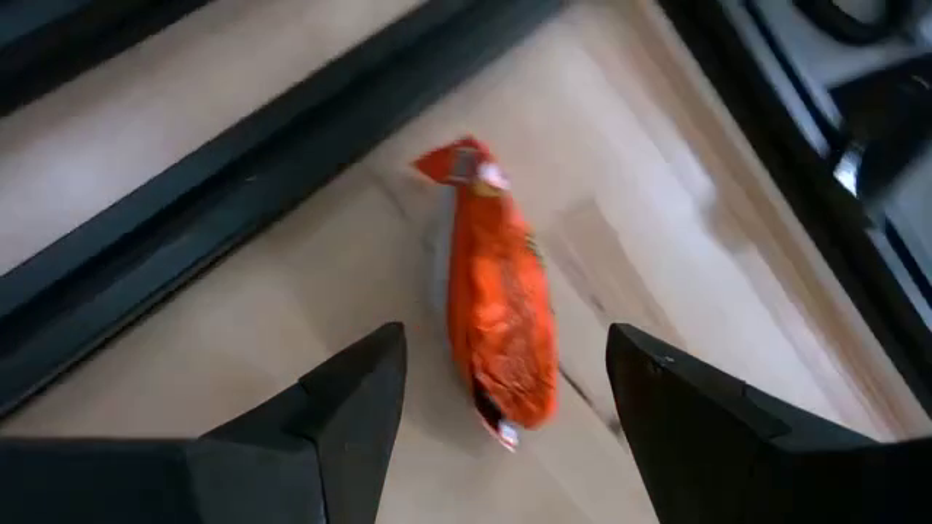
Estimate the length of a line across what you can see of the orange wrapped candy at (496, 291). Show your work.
Actual size ≈ 2.7 cm
Edges: (446, 301), (548, 281)
Apparent size = √((548 − 446)² + (301 − 281)²) = 104 px
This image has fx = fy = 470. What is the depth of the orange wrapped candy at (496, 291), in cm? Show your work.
Distance from the camera = focal length × actual size / apparent size = 470 × 2.7 / 104 = 12.2 cm
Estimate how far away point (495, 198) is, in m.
0.12
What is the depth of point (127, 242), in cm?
10.8
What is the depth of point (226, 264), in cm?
12.1
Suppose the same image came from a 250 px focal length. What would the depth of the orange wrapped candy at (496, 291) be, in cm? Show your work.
Distance from the camera = focal length × actual size / apparent size = 250 × 2.7 / 104 = 6.5 cm
